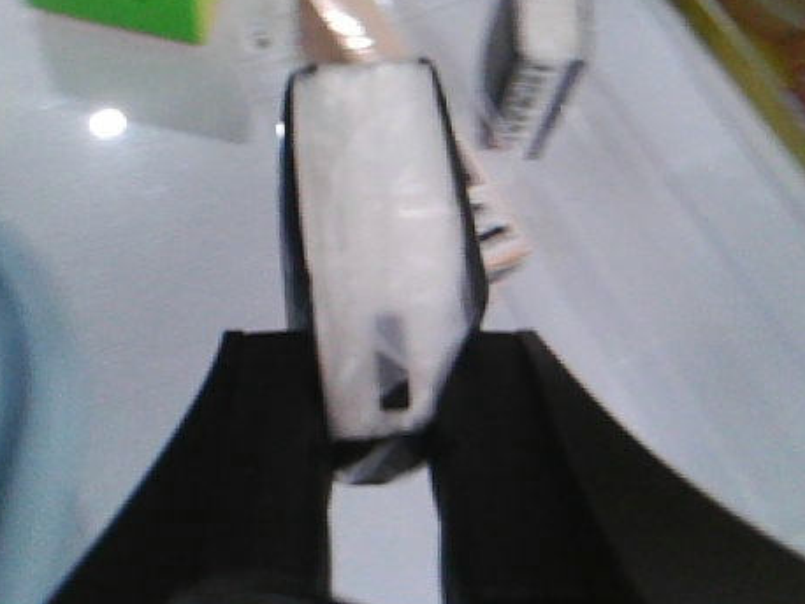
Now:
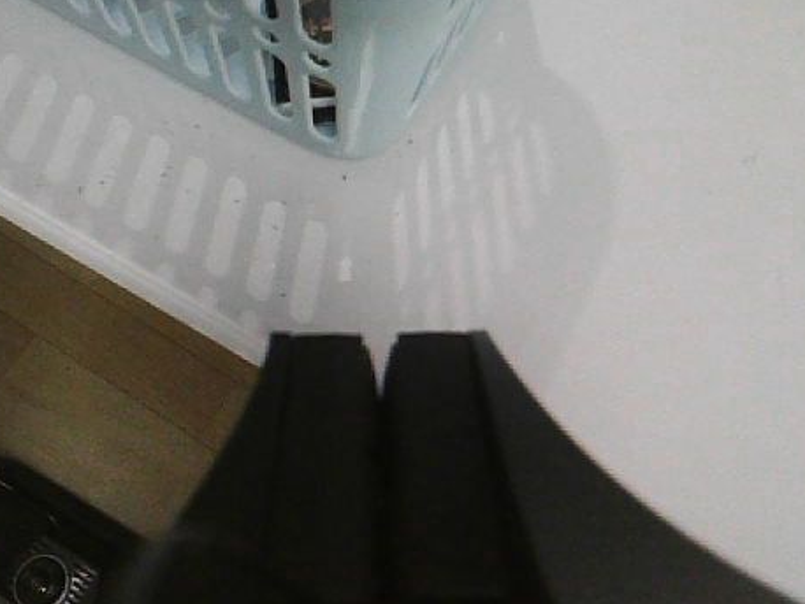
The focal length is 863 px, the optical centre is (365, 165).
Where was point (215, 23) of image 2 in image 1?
out of view
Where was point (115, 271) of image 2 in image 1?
out of view
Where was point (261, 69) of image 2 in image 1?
out of view
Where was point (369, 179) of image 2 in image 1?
out of view
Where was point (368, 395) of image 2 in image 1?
on the gripper
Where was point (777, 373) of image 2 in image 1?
out of view
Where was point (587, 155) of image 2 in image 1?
out of view
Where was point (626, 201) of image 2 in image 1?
out of view
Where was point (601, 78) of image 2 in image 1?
out of view
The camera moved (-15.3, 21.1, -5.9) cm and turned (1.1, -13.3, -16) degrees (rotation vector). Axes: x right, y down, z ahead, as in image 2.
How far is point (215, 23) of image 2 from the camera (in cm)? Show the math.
Match in image 1: out of view, so can't triangulate
Depth by eye ≈ 30.3 cm
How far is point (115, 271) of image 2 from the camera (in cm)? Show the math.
Match in image 1: out of view, so can't triangulate
Depth by eye ≈ 34.6 cm
